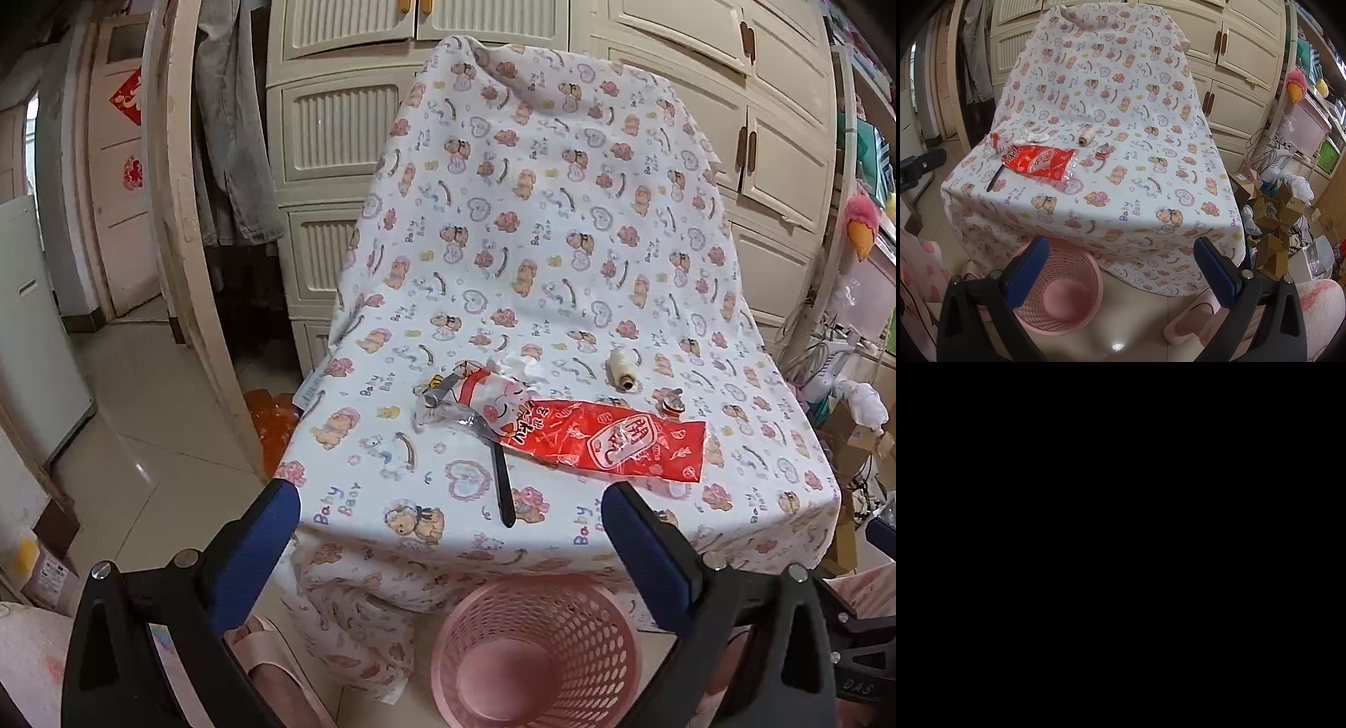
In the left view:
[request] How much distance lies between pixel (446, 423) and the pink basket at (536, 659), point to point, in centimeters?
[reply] 46.5 centimeters
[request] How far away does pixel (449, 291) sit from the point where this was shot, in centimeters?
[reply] 44.9 centimeters
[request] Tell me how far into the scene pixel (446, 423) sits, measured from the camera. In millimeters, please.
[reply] 285 millimeters
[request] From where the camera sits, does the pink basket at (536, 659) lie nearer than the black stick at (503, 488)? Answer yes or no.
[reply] no
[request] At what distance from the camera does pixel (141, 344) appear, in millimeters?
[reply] 1183 millimeters
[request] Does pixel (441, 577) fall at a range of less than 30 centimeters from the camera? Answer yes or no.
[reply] no
